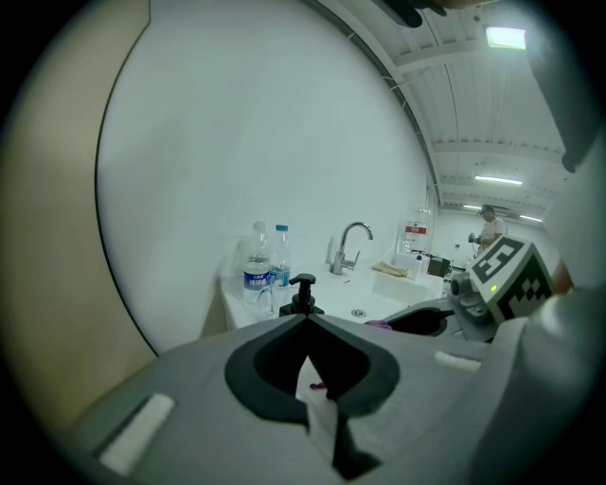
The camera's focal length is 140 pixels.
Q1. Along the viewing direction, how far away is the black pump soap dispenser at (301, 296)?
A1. 25.6 centimetres.

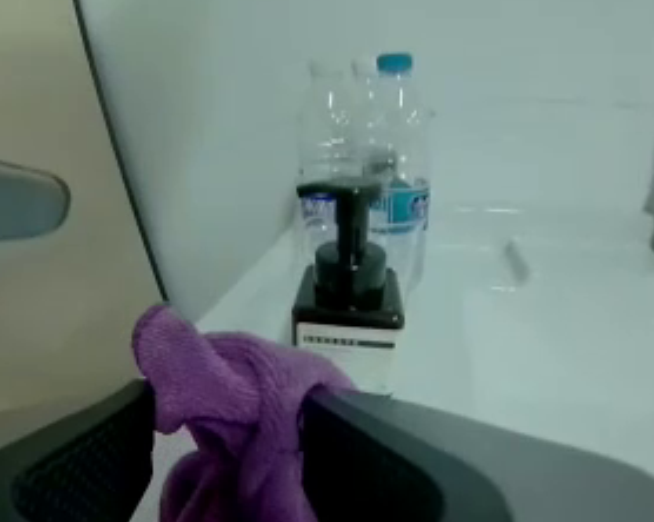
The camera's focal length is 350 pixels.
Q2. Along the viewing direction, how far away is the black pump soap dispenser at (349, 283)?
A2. 21.7 centimetres.

